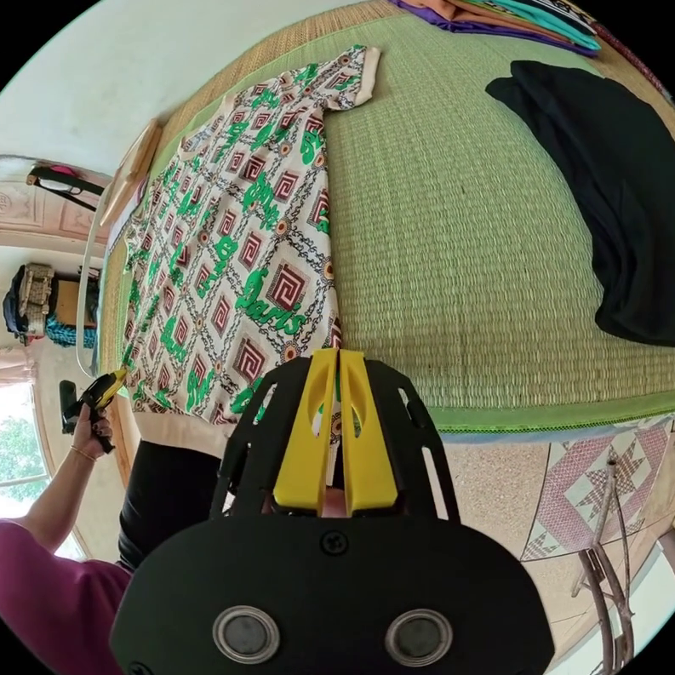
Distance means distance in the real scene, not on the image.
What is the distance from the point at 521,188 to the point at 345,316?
0.186m

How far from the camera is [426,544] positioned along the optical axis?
39mm

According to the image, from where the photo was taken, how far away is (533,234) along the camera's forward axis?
5.30 inches

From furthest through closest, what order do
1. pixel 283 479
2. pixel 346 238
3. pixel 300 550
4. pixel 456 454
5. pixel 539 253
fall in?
pixel 456 454 → pixel 346 238 → pixel 539 253 → pixel 283 479 → pixel 300 550

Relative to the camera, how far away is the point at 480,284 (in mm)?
153

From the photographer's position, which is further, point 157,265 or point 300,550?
point 157,265

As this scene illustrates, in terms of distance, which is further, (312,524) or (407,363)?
(407,363)

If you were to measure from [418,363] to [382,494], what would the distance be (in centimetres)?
12.7

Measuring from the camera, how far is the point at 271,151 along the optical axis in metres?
0.257

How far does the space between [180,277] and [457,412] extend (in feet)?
1.356

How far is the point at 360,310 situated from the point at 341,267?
0.140 feet

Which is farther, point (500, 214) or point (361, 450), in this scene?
point (500, 214)

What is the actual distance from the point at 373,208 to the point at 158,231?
1.517ft

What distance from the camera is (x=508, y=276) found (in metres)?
0.144

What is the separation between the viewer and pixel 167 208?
0.383 meters

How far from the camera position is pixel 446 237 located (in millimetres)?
167

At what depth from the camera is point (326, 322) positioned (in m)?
0.205

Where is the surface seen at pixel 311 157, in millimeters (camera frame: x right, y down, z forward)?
(-28, -202, 226)

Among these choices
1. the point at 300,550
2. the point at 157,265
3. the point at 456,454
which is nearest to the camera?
the point at 300,550

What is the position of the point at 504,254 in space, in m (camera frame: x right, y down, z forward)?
(0.121, -0.062, 0.145)

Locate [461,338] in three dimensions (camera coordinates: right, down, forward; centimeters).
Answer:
(8.9, -0.1, 15.9)

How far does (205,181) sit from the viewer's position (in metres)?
0.316

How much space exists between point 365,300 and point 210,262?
233 mm
